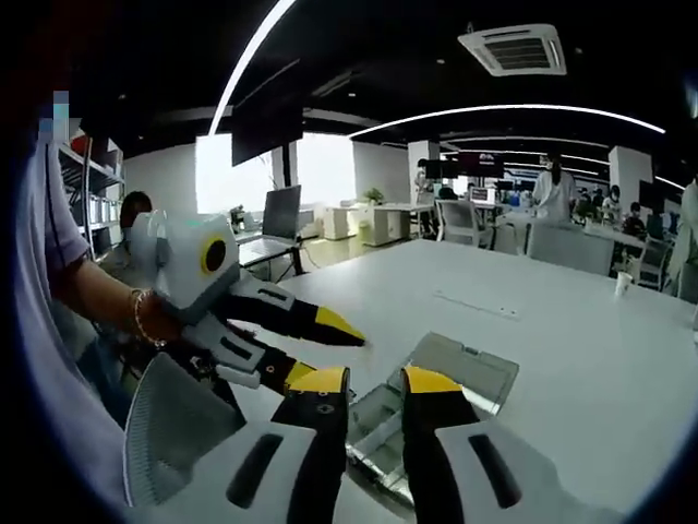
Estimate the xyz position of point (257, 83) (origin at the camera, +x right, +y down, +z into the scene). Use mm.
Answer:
(-1435, -2411, 2054)

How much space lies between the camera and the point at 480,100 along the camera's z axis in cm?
274.3

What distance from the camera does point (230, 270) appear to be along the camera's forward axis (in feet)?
0.524

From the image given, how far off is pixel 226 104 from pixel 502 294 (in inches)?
138.76

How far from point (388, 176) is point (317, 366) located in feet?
19.444

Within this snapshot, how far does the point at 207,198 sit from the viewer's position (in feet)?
10.678

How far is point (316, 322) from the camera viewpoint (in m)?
0.182

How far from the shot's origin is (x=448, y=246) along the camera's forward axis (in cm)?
123.5

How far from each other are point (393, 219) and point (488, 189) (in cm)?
213.1

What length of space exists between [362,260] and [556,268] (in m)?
0.925

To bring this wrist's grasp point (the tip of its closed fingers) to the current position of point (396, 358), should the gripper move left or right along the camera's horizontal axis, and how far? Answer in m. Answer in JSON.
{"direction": "right", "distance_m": 0.046}

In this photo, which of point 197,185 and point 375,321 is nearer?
point 375,321

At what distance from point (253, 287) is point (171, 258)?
0.086 metres

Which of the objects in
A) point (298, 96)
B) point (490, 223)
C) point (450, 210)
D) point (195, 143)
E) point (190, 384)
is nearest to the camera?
point (190, 384)

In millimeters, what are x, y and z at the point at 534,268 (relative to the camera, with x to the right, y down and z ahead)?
(737, 8, 811)

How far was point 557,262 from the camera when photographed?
0.827 metres

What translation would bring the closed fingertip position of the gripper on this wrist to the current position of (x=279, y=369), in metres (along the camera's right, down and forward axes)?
(-0.068, 0.012, 0.004)

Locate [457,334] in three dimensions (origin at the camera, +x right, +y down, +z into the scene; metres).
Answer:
(0.201, 0.151, 0.464)

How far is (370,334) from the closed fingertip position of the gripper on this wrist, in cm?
37.8

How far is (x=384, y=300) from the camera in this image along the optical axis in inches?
25.65

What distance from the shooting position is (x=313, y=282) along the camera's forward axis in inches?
32.21

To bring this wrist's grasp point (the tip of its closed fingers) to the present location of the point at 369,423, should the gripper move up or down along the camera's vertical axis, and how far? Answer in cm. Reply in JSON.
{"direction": "down", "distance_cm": 16.7}

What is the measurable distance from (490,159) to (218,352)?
3.080 meters

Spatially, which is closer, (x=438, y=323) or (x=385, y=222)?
(x=438, y=323)

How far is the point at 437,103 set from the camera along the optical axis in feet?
10.466

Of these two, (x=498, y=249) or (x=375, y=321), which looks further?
(x=498, y=249)

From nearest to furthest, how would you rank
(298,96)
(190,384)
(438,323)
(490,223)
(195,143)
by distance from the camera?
(190,384) → (438,323) → (298,96) → (490,223) → (195,143)
